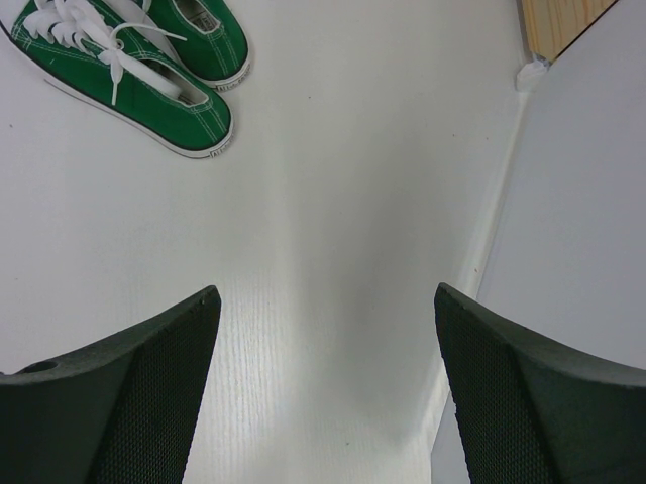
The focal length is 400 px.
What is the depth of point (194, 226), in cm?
37.1
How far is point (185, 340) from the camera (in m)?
0.113
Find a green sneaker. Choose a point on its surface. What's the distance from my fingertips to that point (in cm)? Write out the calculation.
Where the fingertips would meet: pixel (324, 293), depth ~ 14.9 cm
Green sneaker: pixel (91, 54), depth ~ 32.7 cm
Ahead = object depth - fingertip depth = 32.7 - 14.9 = 17.8 cm
Right of the fingertips ~ -19.7 cm
Down from the fingertips ~ -17.7 cm
Distance = sqrt(ahead**2 + right**2 + down**2) = sqrt(17.8**2 + (-19.7)**2 + (-17.7)**2) = 31.9 cm
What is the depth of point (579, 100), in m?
0.318
